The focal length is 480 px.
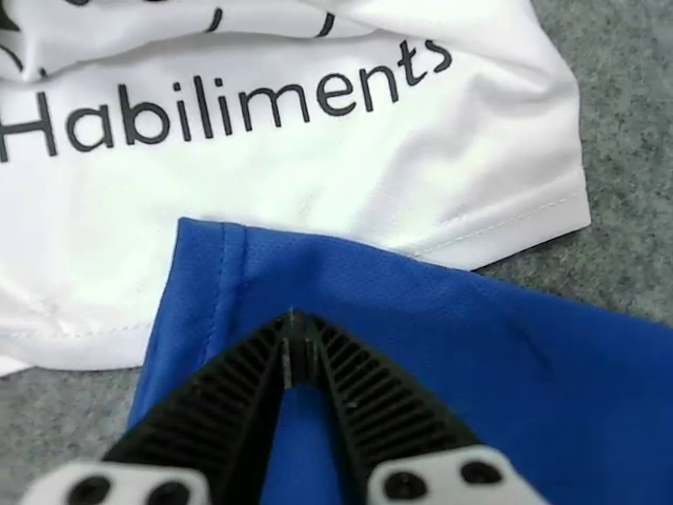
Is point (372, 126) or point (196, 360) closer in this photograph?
point (196, 360)

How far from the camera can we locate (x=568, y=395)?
5.59 inches

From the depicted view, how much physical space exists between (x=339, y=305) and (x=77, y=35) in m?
0.101

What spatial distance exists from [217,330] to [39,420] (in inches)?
2.30

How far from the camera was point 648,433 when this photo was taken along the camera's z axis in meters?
0.143

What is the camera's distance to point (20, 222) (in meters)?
0.135

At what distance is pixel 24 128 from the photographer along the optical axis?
13.6 cm

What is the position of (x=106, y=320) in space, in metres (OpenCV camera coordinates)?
(-0.062, 0.021, 0.136)

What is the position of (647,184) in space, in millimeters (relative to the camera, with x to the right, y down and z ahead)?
(104, -20, 154)

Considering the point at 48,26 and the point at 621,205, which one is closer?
the point at 48,26

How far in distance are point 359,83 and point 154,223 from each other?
0.074 m

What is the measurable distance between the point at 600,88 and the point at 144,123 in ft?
0.466

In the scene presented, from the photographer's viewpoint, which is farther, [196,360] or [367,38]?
[367,38]

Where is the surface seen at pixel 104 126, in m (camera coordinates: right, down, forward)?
(-0.063, -0.035, 0.138)

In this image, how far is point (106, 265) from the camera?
137mm

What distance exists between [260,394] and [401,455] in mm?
31

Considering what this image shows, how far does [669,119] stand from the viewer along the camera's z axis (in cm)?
15.5

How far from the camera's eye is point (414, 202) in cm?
14.6

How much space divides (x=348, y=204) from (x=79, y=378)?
9.2 centimetres

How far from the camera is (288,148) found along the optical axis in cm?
14.3

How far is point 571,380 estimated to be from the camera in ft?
0.465
